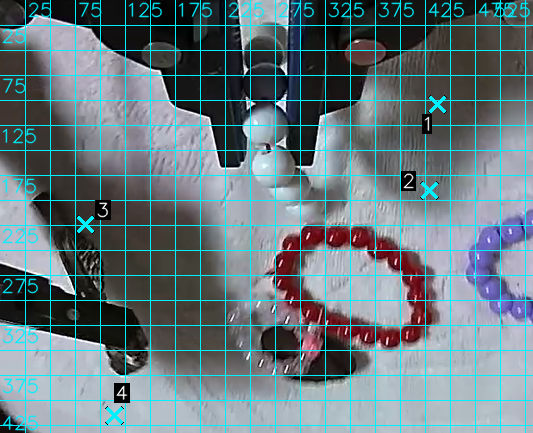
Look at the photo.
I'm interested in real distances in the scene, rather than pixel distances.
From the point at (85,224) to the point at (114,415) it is 218 millimeters.
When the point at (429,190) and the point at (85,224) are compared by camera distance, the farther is the point at (85,224).
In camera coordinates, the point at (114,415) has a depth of 401 millimeters.
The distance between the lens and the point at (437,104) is 160 millimeters.
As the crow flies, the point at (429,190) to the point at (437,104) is 33 millimeters.
